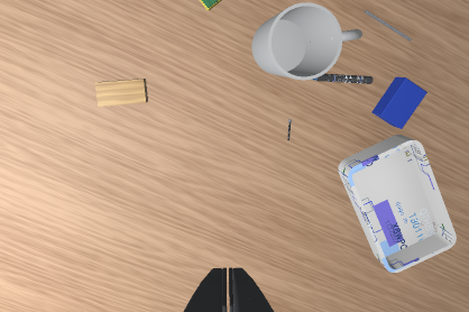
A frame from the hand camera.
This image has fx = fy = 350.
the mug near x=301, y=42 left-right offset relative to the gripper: right 92 mm
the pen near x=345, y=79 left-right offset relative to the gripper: right 147 mm
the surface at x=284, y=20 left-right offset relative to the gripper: right 71 mm
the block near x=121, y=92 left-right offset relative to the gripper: left 121 mm
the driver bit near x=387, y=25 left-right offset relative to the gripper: right 199 mm
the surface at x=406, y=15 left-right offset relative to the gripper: right 223 mm
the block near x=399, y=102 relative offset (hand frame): right 211 mm, then up 41 mm, then forward 283 mm
